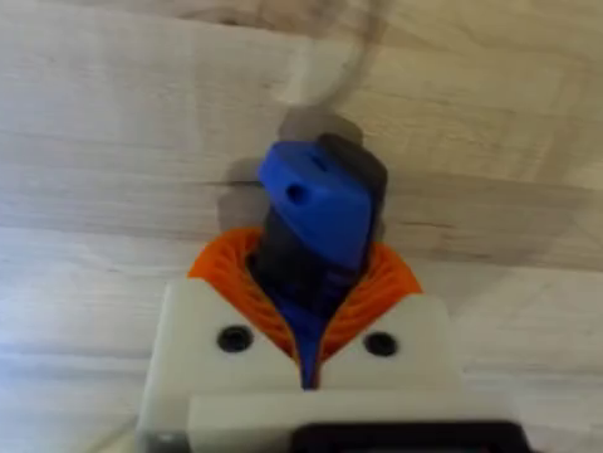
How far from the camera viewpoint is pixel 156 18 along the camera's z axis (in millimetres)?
146

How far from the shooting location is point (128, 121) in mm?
168

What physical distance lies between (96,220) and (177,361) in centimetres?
8.8

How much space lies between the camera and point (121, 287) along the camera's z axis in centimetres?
21.9

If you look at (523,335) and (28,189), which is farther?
(523,335)

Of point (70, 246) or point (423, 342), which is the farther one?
point (70, 246)

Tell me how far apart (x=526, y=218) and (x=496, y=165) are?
0.110 ft

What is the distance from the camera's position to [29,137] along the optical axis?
0.559ft

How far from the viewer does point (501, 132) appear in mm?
175

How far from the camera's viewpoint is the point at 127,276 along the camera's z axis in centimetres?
21.4

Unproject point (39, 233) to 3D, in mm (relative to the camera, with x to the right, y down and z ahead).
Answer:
(-113, 3, 198)

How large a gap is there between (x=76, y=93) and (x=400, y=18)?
114 mm

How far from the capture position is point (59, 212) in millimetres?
191

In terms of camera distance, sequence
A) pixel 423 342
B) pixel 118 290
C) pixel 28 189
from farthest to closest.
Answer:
1. pixel 118 290
2. pixel 28 189
3. pixel 423 342

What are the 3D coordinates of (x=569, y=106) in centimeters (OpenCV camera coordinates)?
(9.9, -4.4, 16.8)

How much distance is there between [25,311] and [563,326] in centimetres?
27.7

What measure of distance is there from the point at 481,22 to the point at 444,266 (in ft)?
0.357

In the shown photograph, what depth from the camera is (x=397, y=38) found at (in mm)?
152

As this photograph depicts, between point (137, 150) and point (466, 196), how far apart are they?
13.4 centimetres

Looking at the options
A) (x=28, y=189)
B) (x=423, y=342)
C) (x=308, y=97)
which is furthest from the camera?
(x=28, y=189)

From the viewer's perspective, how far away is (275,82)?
16.0 cm

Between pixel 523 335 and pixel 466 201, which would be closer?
pixel 466 201

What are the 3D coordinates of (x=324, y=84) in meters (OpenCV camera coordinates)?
(0.008, -0.050, 0.161)
